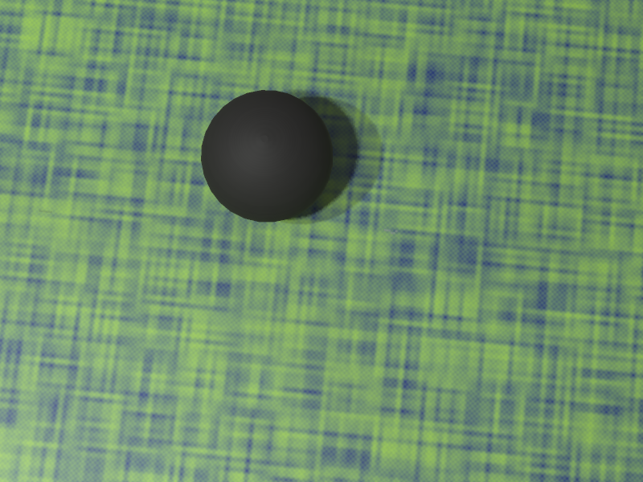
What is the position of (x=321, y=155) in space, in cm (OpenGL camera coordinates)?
(0.0, 2.4, -37.4)

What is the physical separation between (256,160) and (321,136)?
0.021 meters

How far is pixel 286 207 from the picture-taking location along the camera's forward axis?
37.5 centimetres

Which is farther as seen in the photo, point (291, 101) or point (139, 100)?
point (139, 100)

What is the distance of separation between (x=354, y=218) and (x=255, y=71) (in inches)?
2.17

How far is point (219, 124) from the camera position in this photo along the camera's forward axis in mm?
374

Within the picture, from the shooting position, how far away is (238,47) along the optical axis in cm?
41.1

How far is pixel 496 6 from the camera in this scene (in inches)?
16.29

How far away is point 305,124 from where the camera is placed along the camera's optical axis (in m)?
0.372

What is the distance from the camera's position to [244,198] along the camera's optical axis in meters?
0.372

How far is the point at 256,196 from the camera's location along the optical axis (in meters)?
0.370

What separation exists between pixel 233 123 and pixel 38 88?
74 mm

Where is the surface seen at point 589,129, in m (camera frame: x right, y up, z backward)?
(0.081, 0.034, -0.406)

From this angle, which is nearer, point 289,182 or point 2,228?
point 289,182

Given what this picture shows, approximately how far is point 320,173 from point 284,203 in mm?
13

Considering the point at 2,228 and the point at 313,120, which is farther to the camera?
the point at 2,228

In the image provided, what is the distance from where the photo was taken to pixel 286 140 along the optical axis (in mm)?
367
